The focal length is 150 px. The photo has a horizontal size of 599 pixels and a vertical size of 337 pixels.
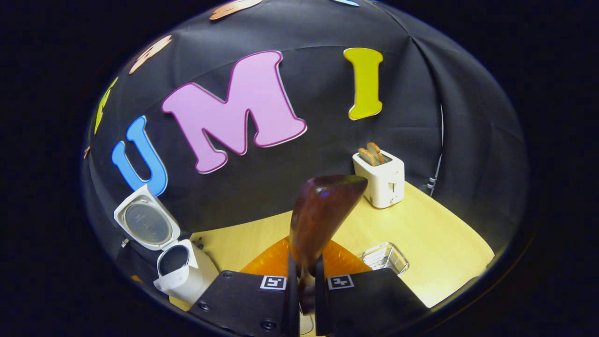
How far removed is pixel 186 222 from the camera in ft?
1.648

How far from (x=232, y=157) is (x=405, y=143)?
66.2cm

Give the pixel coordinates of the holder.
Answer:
(384,256)

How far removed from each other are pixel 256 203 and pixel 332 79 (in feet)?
1.765

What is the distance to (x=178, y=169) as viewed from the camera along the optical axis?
1.175 feet

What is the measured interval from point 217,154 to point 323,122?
1.073ft

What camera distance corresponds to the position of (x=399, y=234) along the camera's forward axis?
33.3cm

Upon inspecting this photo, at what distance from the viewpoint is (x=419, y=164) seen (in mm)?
543

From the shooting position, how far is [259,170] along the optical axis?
1.491ft

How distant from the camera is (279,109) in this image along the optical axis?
357 mm

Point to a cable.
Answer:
(438, 168)

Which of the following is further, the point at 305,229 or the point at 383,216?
the point at 383,216

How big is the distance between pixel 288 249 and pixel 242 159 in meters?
0.362

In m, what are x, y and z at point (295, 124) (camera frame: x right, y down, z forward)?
(-0.011, -0.152, 0.394)

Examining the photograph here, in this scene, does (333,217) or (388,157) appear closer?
(333,217)

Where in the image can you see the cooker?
[179, 271]

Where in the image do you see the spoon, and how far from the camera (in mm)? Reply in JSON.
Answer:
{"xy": [323, 210], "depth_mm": 63}

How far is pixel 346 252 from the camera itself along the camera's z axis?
0.099 m

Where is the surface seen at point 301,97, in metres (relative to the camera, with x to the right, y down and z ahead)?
(0.003, -0.233, 0.358)

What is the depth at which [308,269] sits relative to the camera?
0.081 meters

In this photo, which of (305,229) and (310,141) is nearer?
(305,229)
